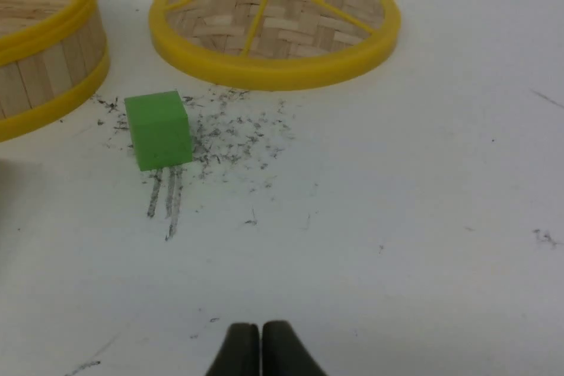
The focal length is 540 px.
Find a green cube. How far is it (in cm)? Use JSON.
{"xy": [158, 117], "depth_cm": 31.9}
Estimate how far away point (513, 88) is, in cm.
40.1
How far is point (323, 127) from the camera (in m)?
0.369
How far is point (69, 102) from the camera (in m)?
0.384
